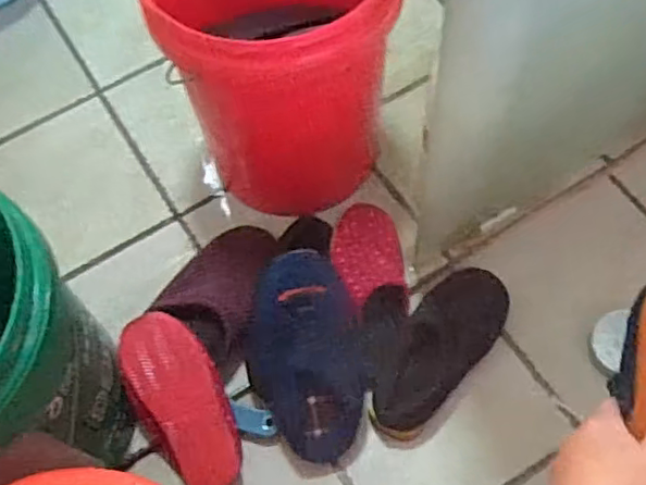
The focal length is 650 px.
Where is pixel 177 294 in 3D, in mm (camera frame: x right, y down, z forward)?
(-192, 71, 858)

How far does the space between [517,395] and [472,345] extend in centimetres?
8.8

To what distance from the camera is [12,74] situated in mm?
1197

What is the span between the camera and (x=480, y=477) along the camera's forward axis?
2.739ft

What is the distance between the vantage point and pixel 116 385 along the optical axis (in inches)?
31.87

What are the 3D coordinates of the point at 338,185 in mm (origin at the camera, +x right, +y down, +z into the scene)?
(23, -80, 974)

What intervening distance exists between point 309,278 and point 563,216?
35.1 centimetres

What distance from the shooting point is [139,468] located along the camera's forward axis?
0.821m

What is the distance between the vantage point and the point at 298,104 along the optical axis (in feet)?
2.714

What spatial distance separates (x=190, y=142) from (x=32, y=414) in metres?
0.580

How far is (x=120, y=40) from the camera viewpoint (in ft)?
3.924

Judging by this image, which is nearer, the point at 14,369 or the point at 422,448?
the point at 14,369

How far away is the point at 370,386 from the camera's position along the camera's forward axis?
2.769ft

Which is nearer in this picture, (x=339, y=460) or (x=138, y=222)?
(x=339, y=460)

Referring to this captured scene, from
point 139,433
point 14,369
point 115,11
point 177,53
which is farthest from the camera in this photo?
point 115,11

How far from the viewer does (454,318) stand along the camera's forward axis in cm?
88.4

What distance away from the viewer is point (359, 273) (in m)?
0.865

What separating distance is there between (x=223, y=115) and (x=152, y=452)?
462 mm

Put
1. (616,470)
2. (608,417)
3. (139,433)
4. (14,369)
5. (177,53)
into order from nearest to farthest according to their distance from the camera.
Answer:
(616,470), (608,417), (14,369), (177,53), (139,433)

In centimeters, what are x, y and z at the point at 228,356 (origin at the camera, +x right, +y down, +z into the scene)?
(-12.5, 15.3, 85.2)

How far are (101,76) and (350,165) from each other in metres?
0.509

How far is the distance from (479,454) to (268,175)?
19.36 inches

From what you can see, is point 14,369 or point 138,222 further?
point 138,222
